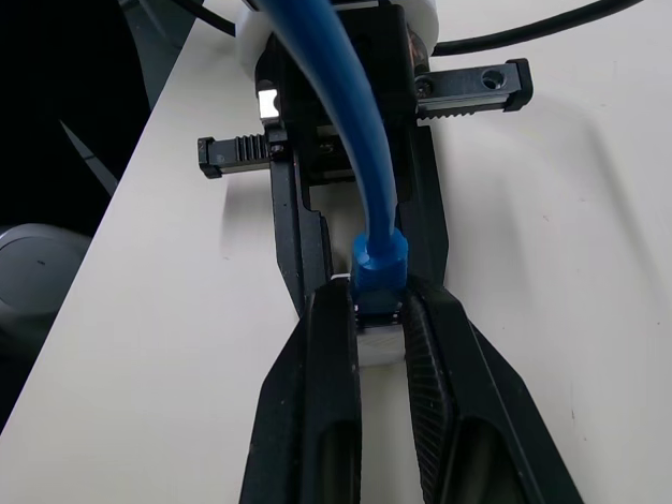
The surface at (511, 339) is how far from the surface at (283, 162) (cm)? About 9.1 centimeters.
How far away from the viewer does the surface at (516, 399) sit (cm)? About 6.3 centimeters.
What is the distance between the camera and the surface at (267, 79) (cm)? About 12.2 centimeters.
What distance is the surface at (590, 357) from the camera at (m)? About 0.133 meters.
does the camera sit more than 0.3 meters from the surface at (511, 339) No.
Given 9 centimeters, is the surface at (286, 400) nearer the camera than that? Yes.
